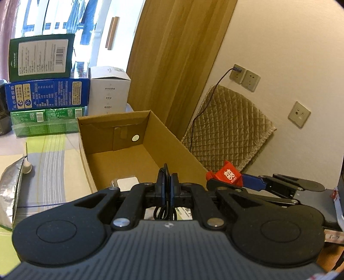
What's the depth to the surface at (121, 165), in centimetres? Maybe 43.5cm.
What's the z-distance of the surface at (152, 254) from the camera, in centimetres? Approximately 4.3cm.
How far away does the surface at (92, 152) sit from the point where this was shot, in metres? That's 0.425m.
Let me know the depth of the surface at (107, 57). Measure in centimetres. The surface at (107, 57) sits about 87.6cm away.
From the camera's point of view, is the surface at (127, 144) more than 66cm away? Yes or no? no
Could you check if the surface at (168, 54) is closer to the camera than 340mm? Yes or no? no
